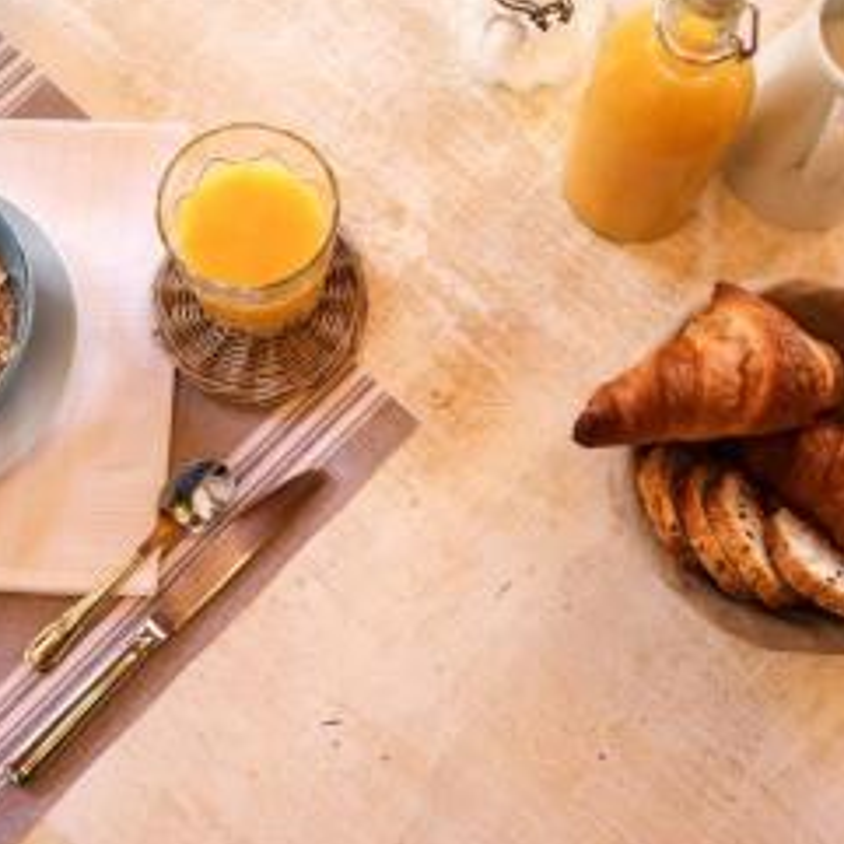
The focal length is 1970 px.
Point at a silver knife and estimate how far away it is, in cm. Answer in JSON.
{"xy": [162, 625], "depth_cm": 98.4}
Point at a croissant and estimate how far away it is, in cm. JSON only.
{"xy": [719, 379], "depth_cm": 87.7}
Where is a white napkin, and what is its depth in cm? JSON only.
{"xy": [68, 460], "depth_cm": 100.0}
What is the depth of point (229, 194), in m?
1.010
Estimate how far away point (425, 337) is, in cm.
103.8
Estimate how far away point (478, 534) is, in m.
1.012
